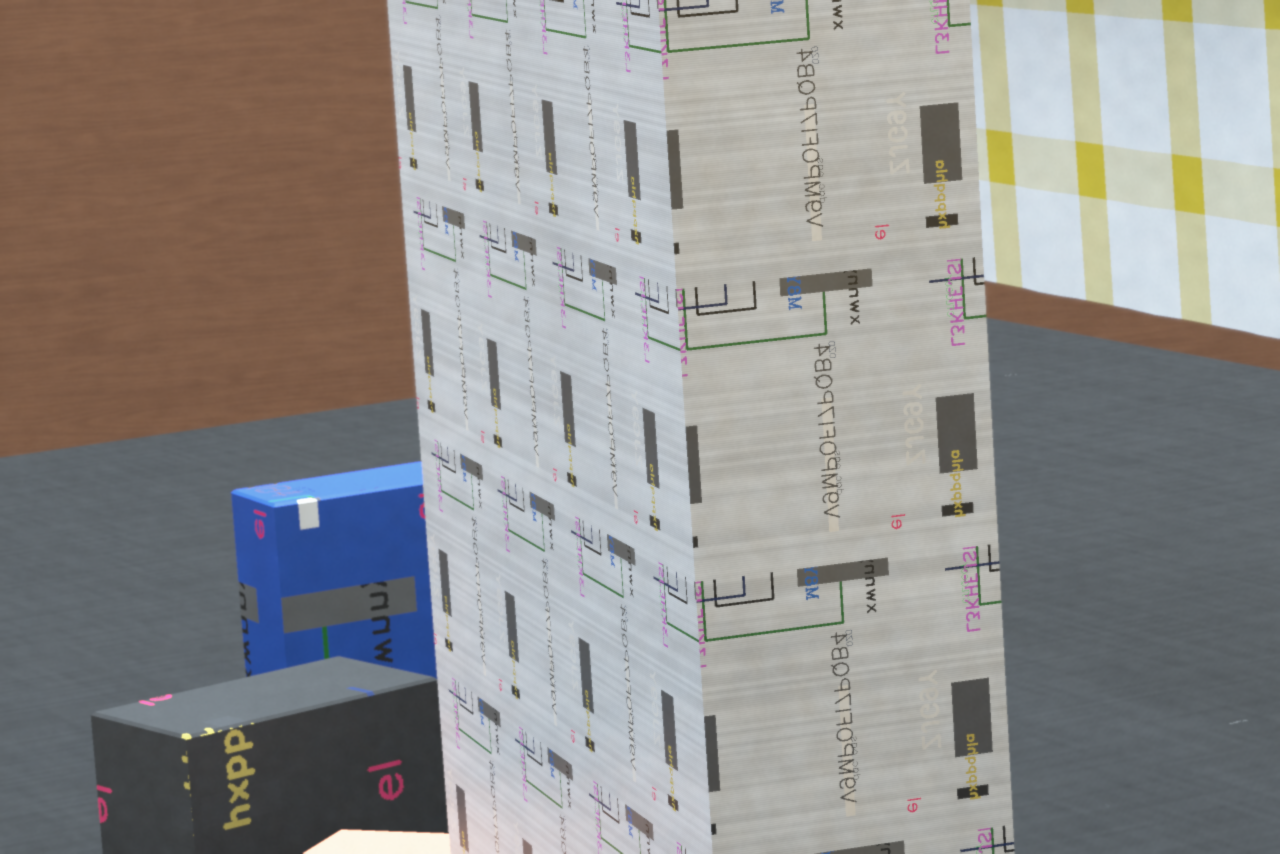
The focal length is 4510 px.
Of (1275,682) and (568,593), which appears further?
(1275,682)

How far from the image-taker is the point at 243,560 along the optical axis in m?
1.269

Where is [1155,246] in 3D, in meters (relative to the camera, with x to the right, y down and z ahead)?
(0.131, -0.046, 1.142)

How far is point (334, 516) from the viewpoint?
125.3cm

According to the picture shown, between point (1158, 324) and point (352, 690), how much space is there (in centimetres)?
317.6

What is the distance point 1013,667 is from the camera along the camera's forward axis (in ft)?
4.263

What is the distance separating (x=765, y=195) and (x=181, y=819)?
1.207ft

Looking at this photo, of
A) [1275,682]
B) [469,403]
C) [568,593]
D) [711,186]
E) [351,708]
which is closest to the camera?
[711,186]

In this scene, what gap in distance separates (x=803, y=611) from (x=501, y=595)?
13.4 centimetres

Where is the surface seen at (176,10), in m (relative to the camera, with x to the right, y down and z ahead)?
(-0.418, -0.375, 4.061)

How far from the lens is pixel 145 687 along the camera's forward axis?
1.348m

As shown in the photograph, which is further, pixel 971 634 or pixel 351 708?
pixel 351 708

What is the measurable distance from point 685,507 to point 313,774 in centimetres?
34.5

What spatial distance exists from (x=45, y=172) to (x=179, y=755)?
9.897ft

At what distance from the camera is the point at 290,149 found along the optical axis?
4.096m

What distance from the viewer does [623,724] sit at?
2.764 feet

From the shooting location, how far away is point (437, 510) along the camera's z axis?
960 millimetres

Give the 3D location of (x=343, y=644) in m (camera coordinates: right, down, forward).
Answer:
(-0.083, 0.061, 1.259)

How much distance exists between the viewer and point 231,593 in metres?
1.481

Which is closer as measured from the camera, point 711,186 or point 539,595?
point 711,186

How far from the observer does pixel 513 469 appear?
897mm

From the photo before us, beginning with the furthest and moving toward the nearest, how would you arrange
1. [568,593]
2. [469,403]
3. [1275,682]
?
[1275,682]
[469,403]
[568,593]

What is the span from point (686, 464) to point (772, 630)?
1.34 inches
